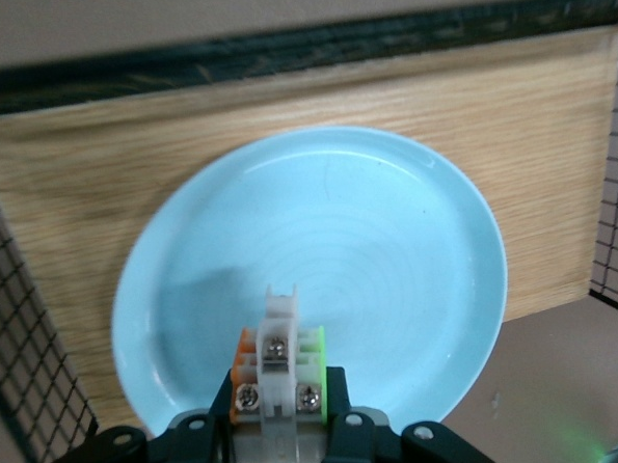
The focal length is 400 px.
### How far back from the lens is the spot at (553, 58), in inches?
roughly 7.4 inches

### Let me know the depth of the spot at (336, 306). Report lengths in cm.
roughly 20.6 centimeters

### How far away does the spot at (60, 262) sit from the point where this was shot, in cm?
roughly 16.6 centimeters

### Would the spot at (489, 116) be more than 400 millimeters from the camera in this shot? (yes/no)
no

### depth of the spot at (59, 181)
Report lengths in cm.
roughly 15.6 centimeters

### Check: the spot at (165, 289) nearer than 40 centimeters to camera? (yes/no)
yes

